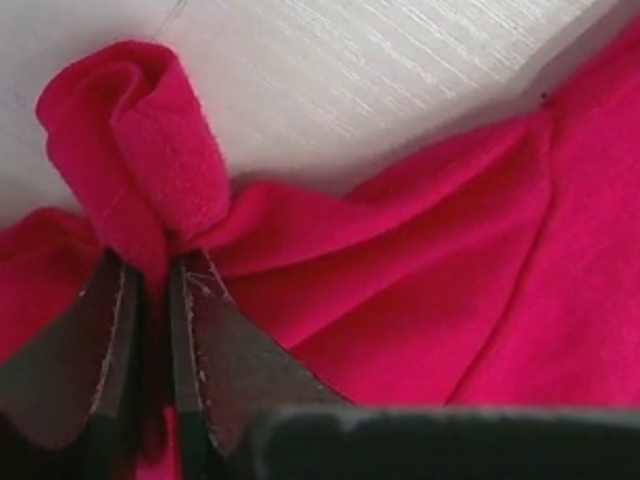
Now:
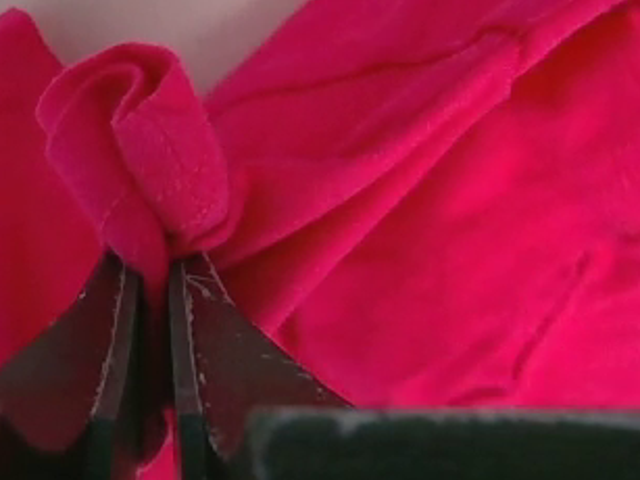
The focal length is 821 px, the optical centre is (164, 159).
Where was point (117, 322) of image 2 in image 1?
on the gripper
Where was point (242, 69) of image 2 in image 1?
out of view
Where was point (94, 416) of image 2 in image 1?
on the gripper
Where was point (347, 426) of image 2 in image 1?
on the gripper
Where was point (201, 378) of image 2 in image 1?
on the gripper
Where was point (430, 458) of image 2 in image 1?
on the gripper
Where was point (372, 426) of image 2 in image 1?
on the gripper
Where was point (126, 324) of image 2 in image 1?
on the gripper
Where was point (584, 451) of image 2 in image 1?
on the gripper
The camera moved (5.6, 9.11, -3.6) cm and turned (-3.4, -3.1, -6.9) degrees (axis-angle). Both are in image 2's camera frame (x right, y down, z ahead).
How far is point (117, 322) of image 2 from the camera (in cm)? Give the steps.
In image 1: it moves with the camera, so can't triangulate
Depth by eye: about 10.0 cm
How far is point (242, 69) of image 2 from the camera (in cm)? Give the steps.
In image 1: out of view, so can't triangulate
Depth by eye: about 20.7 cm
